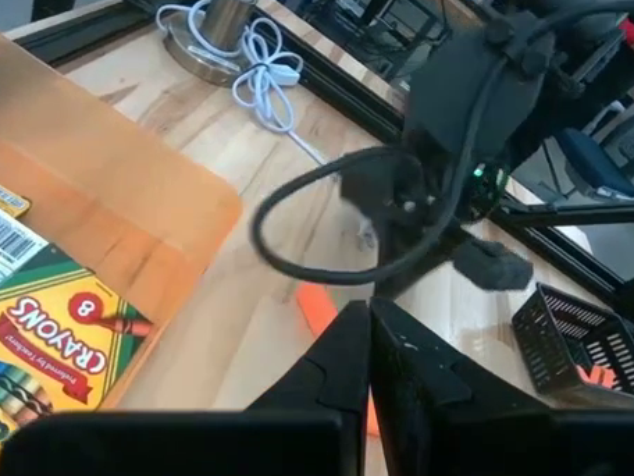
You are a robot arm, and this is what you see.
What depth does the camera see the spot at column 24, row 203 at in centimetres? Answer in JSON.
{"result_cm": 26.5}
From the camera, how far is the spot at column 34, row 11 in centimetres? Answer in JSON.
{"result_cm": 46.5}
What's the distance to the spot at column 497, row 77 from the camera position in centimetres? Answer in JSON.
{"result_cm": 23.6}
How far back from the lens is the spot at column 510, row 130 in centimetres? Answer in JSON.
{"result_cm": 24.3}
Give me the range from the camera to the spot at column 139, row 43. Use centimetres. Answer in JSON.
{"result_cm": 44.5}
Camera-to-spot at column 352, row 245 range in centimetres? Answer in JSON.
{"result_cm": 42.5}
